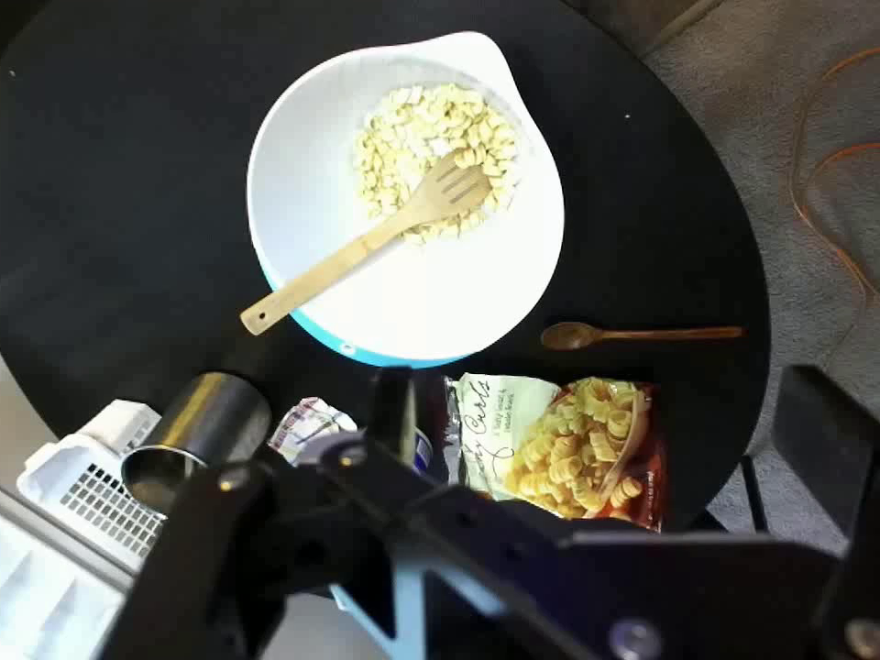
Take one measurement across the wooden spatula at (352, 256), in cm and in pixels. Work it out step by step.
Physical size ≈ 28.4 cm
Edges: (247, 329), (482, 167)
Size in the image = √((482 - 247)² + (329 - 167)²) = 285 px
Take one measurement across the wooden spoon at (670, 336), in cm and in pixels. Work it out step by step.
Physical size ≈ 23.6 cm
Edges: (541, 336), (743, 336)
Size in the image = 743 - 541 = 202 px
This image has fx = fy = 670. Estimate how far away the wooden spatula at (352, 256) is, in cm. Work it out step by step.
Depth = focal length × physical size / size in the image = 670 × 28.4 / 285 = 66.8 cm
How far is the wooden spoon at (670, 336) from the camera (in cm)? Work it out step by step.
Depth = focal length × physical size / size in the image = 670 × 23.6 / 202 = 78.3 cm
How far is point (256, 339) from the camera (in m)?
0.899
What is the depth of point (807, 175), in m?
1.410
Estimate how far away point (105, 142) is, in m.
0.770
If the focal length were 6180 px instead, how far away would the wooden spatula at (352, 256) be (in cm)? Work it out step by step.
Depth = focal length × physical size / size in the image = 6180 × 28.4 / 285 = 615.8 cm
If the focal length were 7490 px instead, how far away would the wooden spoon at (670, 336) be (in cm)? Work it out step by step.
Depth = focal length × physical size / size in the image = 7490 × 23.6 / 202 = 875.1 cm
